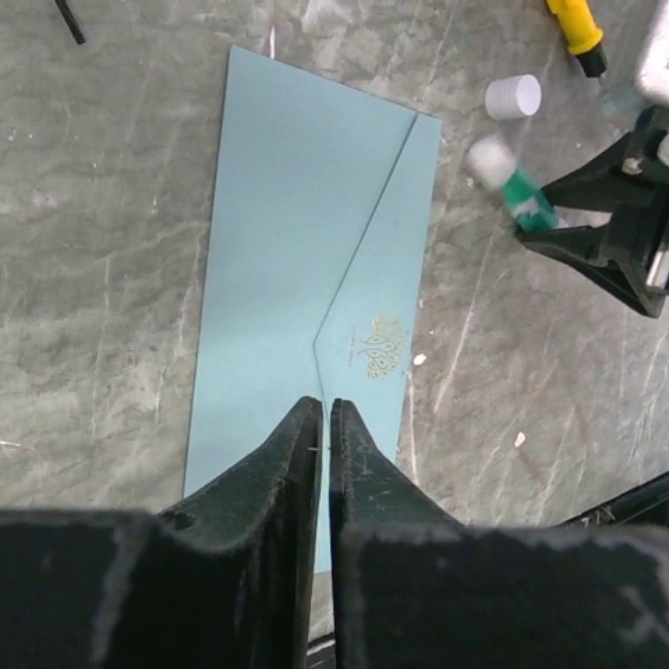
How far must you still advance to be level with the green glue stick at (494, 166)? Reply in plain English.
The forward offset of the green glue stick at (494, 166) from the gripper's fingertips along the gripper's pointing direction is 18.7 cm.
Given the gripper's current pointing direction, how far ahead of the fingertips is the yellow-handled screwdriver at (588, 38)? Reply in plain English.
The forward distance from the fingertips along the gripper's axis to the yellow-handled screwdriver at (588, 38) is 25.6 cm.
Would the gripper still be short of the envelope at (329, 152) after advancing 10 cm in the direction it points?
yes
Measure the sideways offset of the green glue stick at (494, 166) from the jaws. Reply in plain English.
The off-center distance of the green glue stick at (494, 166) from the gripper centerline is 7.9 cm to the right.
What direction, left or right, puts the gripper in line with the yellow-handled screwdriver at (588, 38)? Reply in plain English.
Measured against the claw, the yellow-handled screwdriver at (588, 38) lies right.
